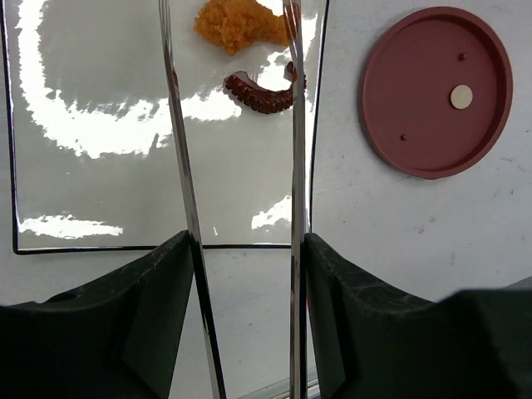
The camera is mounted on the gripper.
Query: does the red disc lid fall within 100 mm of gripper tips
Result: no
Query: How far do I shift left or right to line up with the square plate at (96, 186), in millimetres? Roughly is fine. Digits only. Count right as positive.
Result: -112
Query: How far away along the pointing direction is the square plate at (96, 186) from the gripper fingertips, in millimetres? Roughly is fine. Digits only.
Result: 74
